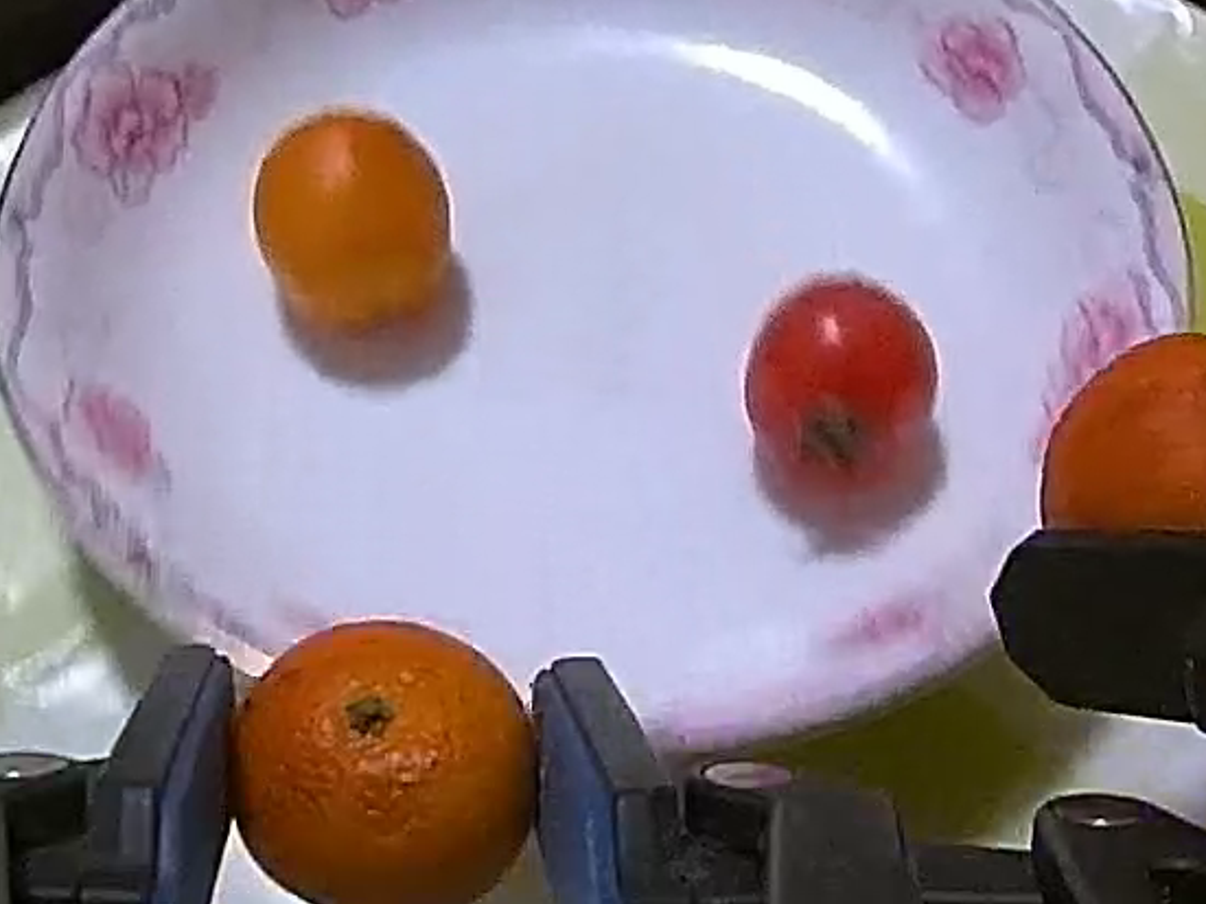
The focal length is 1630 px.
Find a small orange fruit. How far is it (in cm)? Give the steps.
Location: (353, 217)
Edges: (342, 109), (361, 340)
Size in the image = sqrt((361 - 342)**2 + (340 - 109)**2) = 232 px
Physical size ~ 3.7 cm
Depth = focal length * physical size / size in the image = 1630 * 3.7 / 232 = 26.0 cm
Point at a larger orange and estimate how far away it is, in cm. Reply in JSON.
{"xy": [1196, 436], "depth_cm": 15.0}
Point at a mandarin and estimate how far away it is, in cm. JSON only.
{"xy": [381, 775], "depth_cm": 13.8}
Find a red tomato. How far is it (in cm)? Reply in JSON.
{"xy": [841, 371], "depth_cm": 22.3}
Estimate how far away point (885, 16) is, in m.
0.284
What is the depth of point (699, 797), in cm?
11.2
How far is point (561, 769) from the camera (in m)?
0.132
